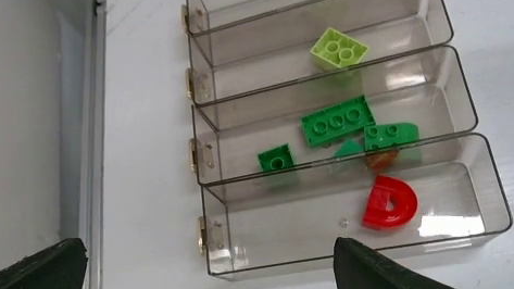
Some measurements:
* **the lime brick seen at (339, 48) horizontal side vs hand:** right
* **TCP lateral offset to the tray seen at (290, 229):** 7.0 cm right
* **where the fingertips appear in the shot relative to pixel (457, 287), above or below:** above
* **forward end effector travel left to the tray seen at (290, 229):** 14.8 cm
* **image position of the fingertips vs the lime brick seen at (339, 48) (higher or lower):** lower
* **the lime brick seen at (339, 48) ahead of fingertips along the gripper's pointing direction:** 28.9 cm
